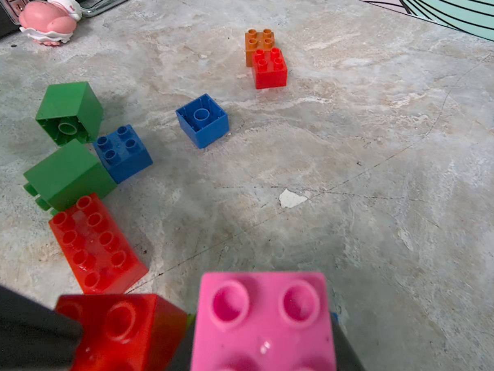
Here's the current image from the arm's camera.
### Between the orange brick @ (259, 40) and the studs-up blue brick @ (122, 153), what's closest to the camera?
That would be the studs-up blue brick.

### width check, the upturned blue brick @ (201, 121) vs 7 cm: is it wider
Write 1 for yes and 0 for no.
0

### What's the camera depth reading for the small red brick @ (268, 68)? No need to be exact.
About 27 cm.

